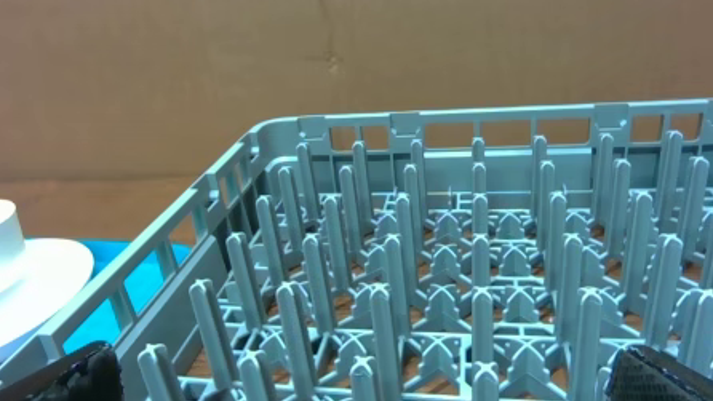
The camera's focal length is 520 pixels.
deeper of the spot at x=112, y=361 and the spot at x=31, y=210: The spot at x=31, y=210
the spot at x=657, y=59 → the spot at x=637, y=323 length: 30.2 centimeters
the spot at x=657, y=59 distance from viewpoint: 51.5 centimeters
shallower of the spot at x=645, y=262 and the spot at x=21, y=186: The spot at x=645, y=262
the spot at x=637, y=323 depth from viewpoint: 35.3 centimeters
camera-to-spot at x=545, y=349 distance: 32.0 centimeters
